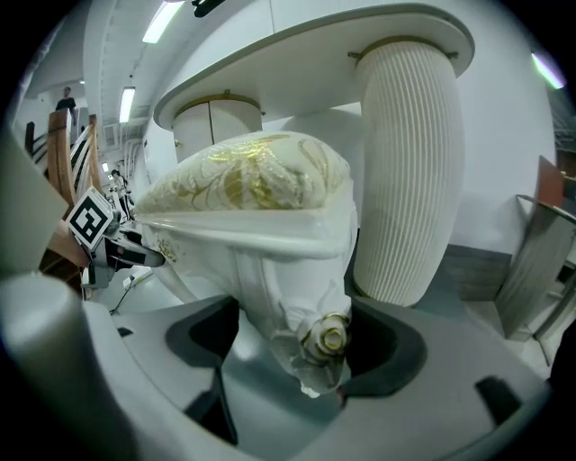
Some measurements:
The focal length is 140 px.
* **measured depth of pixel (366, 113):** 19.0 cm
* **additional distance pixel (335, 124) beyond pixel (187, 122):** 20.6 cm
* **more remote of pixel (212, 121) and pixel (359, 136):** pixel (359, 136)
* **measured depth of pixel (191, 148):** 33.6 cm
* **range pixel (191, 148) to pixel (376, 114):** 49.3 cm
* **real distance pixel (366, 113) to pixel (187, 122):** 48.1 cm
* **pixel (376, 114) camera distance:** 17.1 cm
